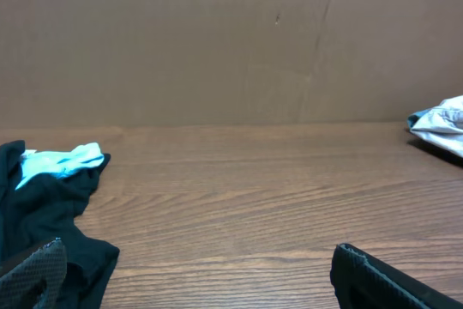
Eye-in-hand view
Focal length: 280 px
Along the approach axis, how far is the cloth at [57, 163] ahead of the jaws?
279 millimeters
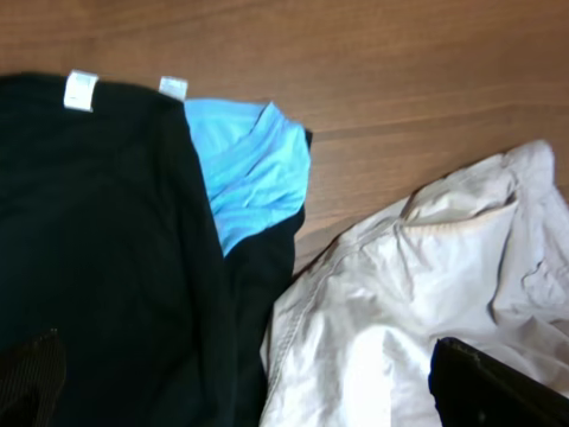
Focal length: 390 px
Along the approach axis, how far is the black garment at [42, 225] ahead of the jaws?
220 millimeters
